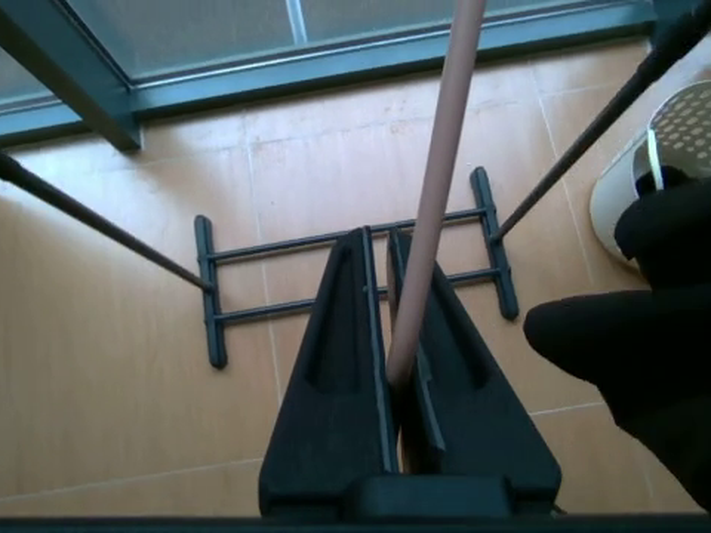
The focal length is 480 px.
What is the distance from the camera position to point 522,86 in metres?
1.33

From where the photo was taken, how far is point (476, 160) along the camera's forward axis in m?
1.29

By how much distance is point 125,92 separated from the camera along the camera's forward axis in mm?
1265

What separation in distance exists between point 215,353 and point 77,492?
18.44 inches

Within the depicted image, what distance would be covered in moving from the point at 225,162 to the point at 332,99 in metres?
0.34

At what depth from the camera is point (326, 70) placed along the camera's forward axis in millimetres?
1287

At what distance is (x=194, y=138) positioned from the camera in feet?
4.33

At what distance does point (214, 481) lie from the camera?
1.13 meters

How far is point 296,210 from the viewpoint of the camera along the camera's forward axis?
1.27 metres

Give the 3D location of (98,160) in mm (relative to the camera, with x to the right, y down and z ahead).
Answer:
(-718, -296, 1319)

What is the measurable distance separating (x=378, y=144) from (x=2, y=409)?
1.18 metres

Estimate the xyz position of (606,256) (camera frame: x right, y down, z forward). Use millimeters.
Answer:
(638, -25, 1238)

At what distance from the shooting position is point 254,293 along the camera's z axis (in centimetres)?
123.0

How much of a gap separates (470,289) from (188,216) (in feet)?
2.49

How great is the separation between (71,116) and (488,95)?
3.755 ft

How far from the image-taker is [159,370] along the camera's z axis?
46.92 inches

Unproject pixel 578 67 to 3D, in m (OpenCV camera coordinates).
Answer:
(0.615, -0.552, 1.339)

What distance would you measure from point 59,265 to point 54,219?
13.3 cm
